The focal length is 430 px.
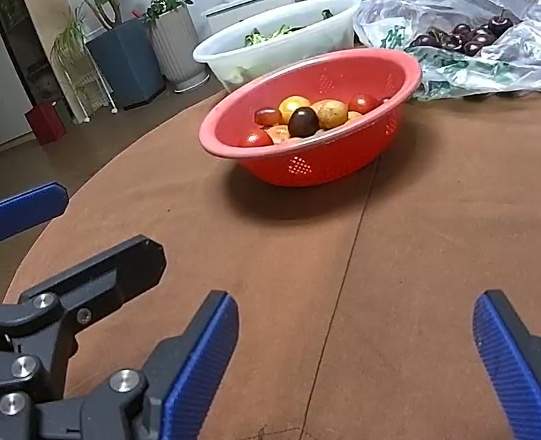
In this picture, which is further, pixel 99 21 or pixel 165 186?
pixel 99 21

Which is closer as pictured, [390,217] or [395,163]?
[390,217]

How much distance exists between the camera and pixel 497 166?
0.27m

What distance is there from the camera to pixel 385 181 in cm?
31.0

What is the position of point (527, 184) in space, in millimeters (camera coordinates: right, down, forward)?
(172, -22, 247)

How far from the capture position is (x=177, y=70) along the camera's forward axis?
8.169ft

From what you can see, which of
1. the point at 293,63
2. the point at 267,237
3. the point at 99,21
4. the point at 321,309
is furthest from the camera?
the point at 99,21

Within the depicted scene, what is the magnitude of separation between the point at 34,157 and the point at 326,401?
131.08 inches

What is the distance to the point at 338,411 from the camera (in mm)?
184

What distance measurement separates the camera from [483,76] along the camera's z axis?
1.021 ft

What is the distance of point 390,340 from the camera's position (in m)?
0.20

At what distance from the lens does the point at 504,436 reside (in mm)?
141

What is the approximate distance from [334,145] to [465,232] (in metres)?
0.11

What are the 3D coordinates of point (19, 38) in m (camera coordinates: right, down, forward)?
(-2.107, -1.363, 2.768)

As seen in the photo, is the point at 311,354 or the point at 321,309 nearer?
the point at 311,354

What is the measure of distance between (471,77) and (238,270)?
9.74 inches

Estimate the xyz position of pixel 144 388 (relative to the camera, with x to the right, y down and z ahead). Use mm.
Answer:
(-27, 34, 80)

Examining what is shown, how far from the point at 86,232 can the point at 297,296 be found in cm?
27.9

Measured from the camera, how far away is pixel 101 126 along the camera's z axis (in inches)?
106.65

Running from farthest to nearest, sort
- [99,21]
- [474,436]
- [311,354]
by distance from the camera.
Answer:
[99,21] > [311,354] > [474,436]

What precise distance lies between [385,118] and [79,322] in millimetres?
248

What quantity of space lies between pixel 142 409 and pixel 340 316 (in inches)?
6.52

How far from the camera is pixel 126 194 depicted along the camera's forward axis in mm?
467
